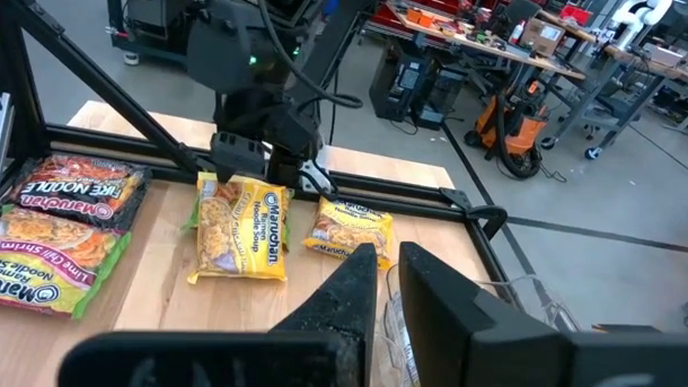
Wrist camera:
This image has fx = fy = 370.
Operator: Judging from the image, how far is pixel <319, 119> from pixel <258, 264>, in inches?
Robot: Around 9.4 inches.
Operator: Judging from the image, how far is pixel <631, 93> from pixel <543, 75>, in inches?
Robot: Around 33.7 inches.
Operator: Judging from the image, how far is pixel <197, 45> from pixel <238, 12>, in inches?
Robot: Around 1.8 inches.
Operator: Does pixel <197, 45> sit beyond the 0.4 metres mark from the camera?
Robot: no
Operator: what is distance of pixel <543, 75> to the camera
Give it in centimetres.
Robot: Its depth is about 352.2 centimetres.
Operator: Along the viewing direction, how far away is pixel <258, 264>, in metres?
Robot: It's about 0.470 metres away.
